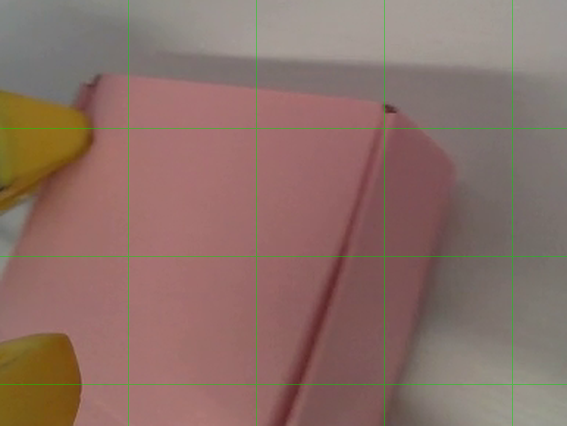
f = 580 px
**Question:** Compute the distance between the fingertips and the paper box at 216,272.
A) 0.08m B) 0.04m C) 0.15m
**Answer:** A

